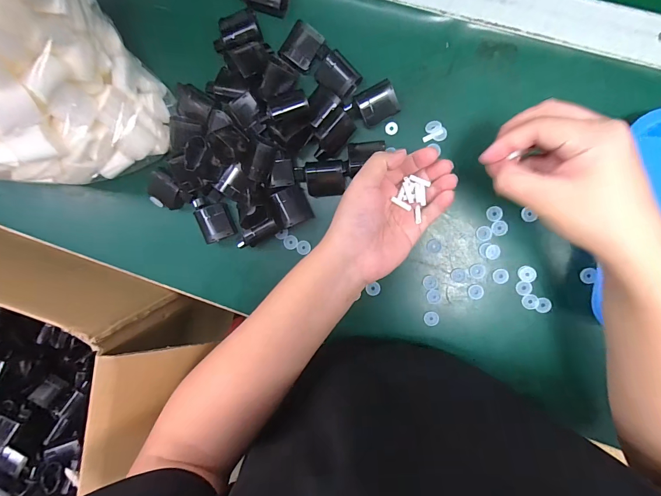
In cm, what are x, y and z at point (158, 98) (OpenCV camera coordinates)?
(-19.8, -17.2, 39.1)

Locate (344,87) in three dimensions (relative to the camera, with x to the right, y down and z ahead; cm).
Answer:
(1.5, -17.6, 37.4)

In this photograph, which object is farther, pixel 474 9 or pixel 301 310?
pixel 474 9

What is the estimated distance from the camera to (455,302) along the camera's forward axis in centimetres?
39.7

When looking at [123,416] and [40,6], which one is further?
[123,416]

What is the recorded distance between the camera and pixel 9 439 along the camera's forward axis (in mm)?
483

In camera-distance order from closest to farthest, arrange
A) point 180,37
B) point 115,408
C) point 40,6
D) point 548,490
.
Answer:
point 548,490 → point 40,6 → point 115,408 → point 180,37

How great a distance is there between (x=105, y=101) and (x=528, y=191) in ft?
1.274

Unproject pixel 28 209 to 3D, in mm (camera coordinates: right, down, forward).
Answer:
(-413, -52, 465)

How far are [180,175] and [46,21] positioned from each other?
0.555 ft

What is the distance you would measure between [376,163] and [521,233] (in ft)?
0.640

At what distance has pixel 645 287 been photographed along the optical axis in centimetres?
24.4

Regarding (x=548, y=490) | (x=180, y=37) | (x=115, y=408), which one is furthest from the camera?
(x=180, y=37)

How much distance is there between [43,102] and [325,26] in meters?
0.284

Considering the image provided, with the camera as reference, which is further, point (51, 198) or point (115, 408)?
point (51, 198)

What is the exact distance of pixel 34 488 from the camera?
45.6 centimetres

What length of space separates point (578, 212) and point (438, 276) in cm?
17.3

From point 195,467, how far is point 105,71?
37.3 centimetres

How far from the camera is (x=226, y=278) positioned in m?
0.429

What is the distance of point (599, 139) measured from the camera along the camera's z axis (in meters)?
0.229

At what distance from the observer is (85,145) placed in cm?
33.3

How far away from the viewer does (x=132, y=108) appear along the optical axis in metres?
0.360

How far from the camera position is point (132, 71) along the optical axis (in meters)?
0.362
